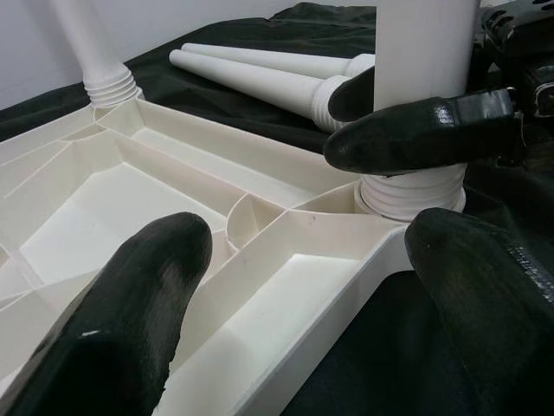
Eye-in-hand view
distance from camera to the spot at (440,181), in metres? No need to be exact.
roughly 0.15 metres
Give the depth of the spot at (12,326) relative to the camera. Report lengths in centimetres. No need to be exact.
roughly 16 centimetres
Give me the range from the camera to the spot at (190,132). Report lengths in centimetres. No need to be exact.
roughly 30 centimetres
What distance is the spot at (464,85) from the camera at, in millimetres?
roughly 133 millimetres
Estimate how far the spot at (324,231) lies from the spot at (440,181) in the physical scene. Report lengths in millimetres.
roughly 59 millimetres
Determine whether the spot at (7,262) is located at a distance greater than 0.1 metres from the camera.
yes
